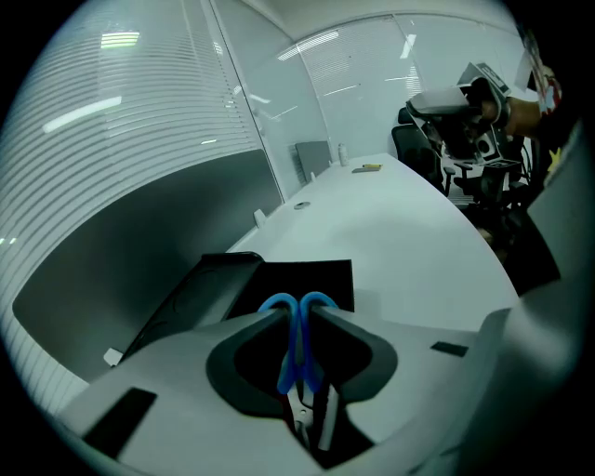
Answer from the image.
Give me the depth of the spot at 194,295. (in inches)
6.1 in
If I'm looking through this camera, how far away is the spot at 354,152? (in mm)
1363 mm
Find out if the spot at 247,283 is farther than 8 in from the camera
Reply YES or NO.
NO
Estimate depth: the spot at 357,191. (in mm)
480 mm
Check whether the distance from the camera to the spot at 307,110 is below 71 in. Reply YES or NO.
YES
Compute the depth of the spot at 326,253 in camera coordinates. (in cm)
26.0 cm
